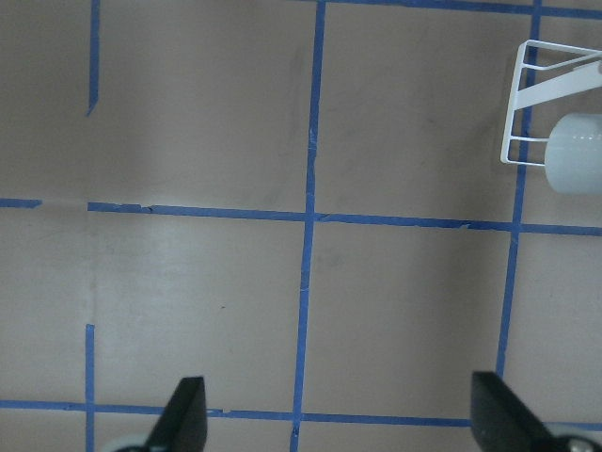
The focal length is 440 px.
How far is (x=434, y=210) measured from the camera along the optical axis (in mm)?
500

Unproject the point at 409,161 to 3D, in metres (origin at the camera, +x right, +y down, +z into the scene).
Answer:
(0.120, -0.073, 0.494)

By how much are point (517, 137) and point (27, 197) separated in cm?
55.1

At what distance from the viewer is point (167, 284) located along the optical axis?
0.504 meters

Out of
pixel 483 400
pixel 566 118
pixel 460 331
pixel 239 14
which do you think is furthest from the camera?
pixel 460 331

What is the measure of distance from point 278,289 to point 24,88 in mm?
358

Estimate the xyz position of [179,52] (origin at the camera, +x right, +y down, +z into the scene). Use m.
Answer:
(-0.135, -0.189, 0.477)

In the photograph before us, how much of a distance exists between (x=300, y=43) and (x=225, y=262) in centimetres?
25.7

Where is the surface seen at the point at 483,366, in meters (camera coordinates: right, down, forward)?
(0.215, 0.167, 0.520)

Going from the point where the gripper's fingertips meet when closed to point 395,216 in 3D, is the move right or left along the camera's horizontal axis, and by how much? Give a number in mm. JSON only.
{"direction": "right", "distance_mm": 94}

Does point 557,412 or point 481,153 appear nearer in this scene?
point 481,153

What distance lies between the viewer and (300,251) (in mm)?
502

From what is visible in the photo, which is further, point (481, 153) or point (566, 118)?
point (481, 153)

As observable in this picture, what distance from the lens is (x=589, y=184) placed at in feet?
1.254

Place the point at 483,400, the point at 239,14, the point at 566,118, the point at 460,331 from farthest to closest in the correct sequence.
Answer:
the point at 460,331 > the point at 239,14 > the point at 566,118 > the point at 483,400

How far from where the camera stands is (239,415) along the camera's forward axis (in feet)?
1.712

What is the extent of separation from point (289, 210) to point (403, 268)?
148 millimetres

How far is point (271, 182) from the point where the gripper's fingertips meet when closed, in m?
0.353

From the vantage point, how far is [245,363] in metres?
0.515

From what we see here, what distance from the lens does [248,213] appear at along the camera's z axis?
0.497 meters

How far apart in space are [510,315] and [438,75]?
0.289m

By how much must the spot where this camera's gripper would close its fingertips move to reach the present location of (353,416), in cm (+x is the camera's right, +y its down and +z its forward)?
(4.8, 17.1, 36.4)

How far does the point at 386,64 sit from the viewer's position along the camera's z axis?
482mm

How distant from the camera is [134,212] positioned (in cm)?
49.5

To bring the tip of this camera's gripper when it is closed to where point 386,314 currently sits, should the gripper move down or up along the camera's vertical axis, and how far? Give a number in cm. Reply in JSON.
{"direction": "down", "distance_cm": 4.6}

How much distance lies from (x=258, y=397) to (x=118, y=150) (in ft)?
1.076

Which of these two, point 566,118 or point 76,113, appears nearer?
point 566,118
